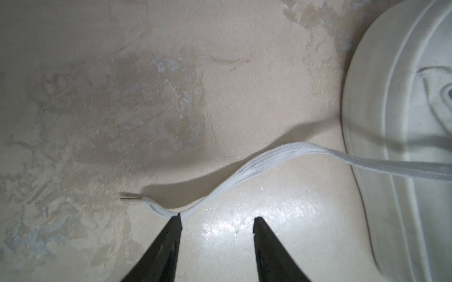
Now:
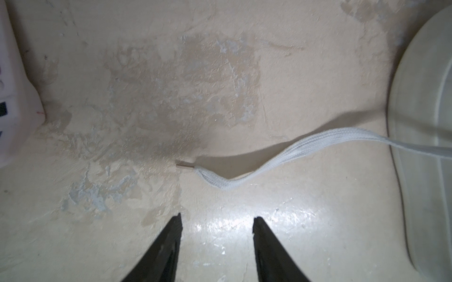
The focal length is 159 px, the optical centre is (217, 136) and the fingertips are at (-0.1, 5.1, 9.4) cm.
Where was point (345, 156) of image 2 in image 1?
[302, 169]
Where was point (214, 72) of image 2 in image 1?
[154, 94]
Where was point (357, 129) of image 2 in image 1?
[308, 144]
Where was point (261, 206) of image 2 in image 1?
[219, 231]
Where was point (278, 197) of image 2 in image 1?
[236, 220]
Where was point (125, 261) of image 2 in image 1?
out of view
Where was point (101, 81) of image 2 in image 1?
[26, 115]
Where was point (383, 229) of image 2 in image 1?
[348, 239]
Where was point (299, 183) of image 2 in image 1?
[257, 203]
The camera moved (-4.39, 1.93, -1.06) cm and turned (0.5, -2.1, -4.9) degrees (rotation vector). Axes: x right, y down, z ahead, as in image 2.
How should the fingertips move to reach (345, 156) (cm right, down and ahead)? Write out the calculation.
Match in image 1: (302, 169)
Lens distortion: small
Without the rotation = (302, 169) rotated by (-0.5, 2.1, 4.9) degrees = (307, 179)
Shift in x = 307 − 345 = -38 px
Pixels from centre = 307 − 217 = 90 px
Depth = (focal length × move right − pixels from centre × move ahead) / shift = (159 × (-4.39) − 90 × (-1.06)) / (-38) = (-698.01 − (-95.4)) / (-38) = -602.61 / (-38) = 15.9 cm
Right of the camera ≈ 13.0 cm
Down from the camera ≈ 1.9 cm
Offset = (right, down, depth) − fingertips = (13.0, 1.9, 15.9) − (-0.1, 5.1, 9.4) = (13.1, -3.2, 6.5) cm
Between the fingers? no
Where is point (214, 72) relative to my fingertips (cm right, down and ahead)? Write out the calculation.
Match in image 1: (154, 94)
Lens distortion: small
Without the rotation = (154, 94) rotated by (-0.5, 2.1, 4.9) degrees = (164, 91)
Shift in x = 164 − 214 = -50 px
Pixels from centre = 164 − 217 = -53 px
Depth = (focal length × move right − pixels from centre × move ahead) / shift = (159 × (-4.39) − (-53) × (-1.06)) / (-50) = (-698.01 − 56.18) / (-50) = -754.19 / (-50) = 15.1 cm
Right of the camera ≈ -0.2 cm
Down from the camera ≈ -5.7 cm
Offset = (right, down, depth) − fingertips = (-0.2, -5.7, 15.1) − (-0.1, 5.1, 9.4) = (-0.1, -10.8, 5.7) cm
Between the fingers? no
